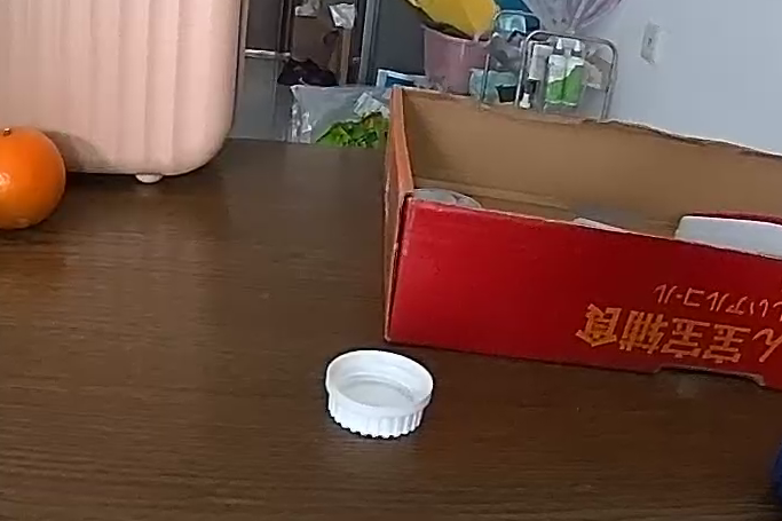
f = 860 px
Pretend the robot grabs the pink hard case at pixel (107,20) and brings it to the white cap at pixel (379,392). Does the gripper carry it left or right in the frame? right
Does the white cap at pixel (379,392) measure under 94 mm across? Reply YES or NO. YES
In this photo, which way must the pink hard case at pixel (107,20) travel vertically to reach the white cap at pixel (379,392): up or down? down
